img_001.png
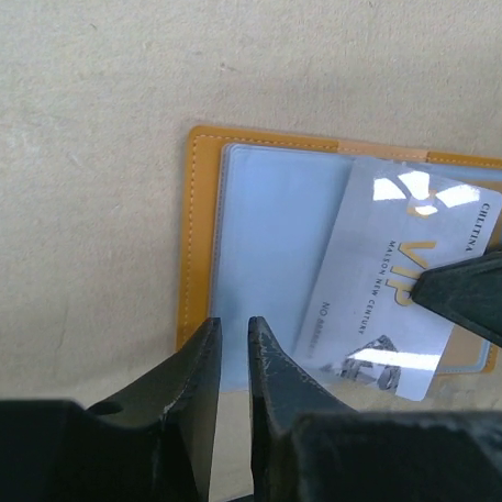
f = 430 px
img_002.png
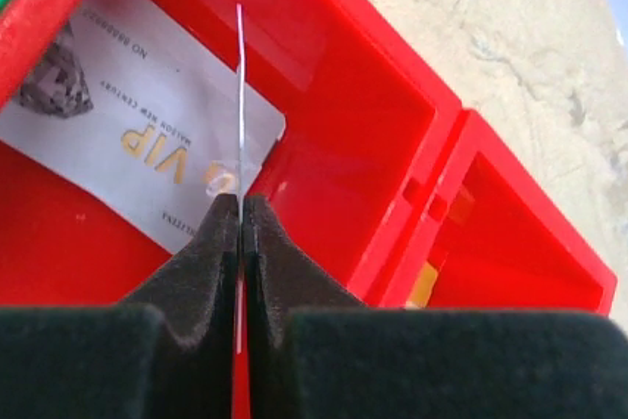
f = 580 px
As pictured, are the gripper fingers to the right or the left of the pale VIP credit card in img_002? right
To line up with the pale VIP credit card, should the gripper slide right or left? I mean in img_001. right
